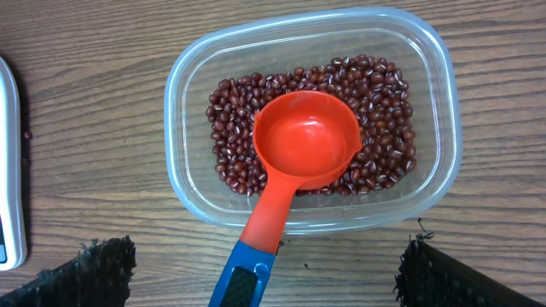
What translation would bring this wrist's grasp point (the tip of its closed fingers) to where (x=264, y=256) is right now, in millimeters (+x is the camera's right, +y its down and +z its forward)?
(-3, 16, 40)

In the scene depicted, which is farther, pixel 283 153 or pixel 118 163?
pixel 118 163

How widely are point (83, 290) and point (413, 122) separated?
17.8 cm

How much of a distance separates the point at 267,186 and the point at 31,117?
261mm

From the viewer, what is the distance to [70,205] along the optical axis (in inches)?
9.89

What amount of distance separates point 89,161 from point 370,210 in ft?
0.799

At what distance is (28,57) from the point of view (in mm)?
269

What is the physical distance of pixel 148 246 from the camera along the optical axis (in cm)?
23.7

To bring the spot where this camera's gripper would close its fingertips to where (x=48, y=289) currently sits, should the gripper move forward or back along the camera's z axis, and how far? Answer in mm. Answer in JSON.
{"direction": "back", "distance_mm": 35}

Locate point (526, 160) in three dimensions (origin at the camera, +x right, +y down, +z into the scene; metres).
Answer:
(0.182, 0.006, 0.195)

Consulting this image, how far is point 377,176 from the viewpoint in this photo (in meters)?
0.174

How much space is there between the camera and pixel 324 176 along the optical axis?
6.00 inches

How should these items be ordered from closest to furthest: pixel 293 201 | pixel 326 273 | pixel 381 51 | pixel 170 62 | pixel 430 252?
1. pixel 430 252
2. pixel 381 51
3. pixel 293 201
4. pixel 326 273
5. pixel 170 62

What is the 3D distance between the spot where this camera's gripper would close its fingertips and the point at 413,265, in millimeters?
47

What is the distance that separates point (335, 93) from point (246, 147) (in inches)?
2.81

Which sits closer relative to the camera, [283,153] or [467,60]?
[283,153]

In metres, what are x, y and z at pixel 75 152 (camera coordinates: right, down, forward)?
(-0.180, 0.000, 0.254)

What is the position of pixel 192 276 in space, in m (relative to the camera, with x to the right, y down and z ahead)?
(-0.065, 0.103, 0.229)

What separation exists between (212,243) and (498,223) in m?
0.214

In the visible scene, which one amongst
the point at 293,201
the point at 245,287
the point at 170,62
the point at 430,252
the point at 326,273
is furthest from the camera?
the point at 170,62

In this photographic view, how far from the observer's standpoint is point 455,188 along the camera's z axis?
20.1cm

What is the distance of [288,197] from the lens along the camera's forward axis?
14.6cm

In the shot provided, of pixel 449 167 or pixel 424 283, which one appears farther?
pixel 449 167

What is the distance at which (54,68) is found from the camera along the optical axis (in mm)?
263

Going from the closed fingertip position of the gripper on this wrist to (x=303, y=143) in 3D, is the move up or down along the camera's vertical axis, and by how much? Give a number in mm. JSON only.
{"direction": "up", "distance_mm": 41}

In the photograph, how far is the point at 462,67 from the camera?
0.206 m

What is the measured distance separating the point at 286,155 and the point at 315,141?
0.022m
